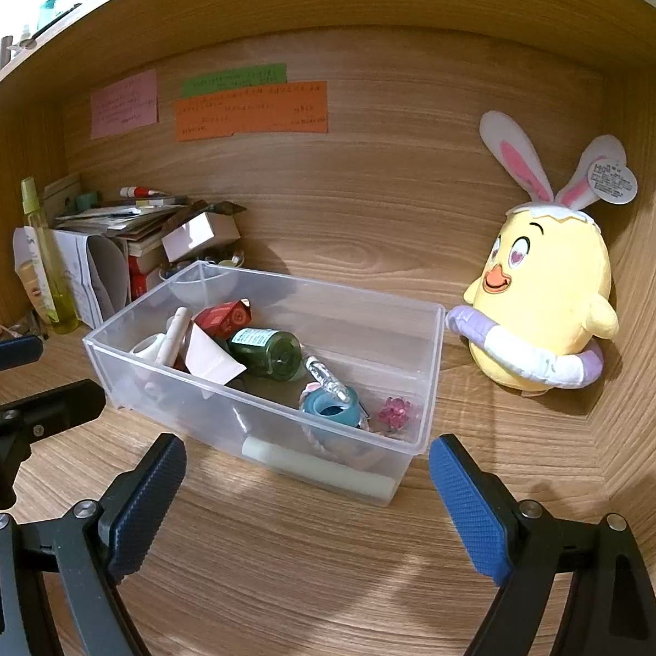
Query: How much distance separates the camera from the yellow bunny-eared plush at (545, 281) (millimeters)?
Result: 212 mm.
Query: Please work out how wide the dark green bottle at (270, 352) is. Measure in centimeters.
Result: 3.9 cm.
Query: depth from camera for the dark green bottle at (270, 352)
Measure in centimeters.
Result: 26.4 cm.
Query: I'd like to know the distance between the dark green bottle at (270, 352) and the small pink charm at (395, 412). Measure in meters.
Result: 0.111 m.
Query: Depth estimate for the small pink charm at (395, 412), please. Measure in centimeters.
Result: 26.7 cm.
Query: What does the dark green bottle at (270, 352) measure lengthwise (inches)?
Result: 2.5 in.
